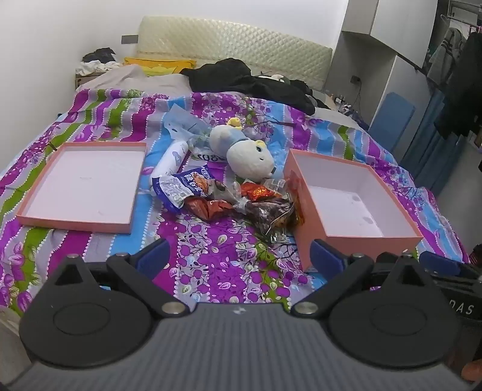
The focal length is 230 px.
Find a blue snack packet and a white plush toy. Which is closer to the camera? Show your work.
Blue snack packet: pixel (173, 189), depth ≈ 51.0 cm
White plush toy: pixel (250, 159), depth ≈ 58.5 cm
Comparison: 51.0 < 58.5
Answer: blue snack packet
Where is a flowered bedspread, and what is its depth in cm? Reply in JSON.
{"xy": [218, 262], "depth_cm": 43.1}
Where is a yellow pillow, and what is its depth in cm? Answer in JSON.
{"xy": [179, 64], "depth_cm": 164.7}
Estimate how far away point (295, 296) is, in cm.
38.3
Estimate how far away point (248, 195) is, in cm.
52.6
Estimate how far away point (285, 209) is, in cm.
50.2
